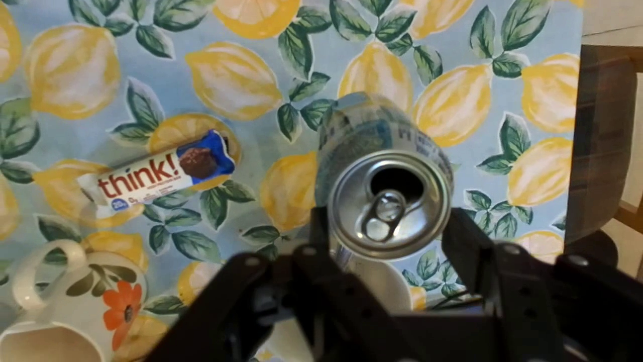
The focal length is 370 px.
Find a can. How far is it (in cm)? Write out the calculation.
Position in the image: (385, 174)
Edge pixels: (317, 173), (452, 181)
Size in the image = √((452 − 317)² + (181 − 173)²) = 135 px
Real size ≈ 6.0 cm
Depth = focal length × real size / size in the image = 370 × 6.0 / 135 = 16.4 cm
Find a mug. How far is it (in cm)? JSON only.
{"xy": [70, 327], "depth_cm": 28.6}
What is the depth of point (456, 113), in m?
0.342
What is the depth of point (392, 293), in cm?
36.9
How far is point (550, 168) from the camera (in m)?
0.369
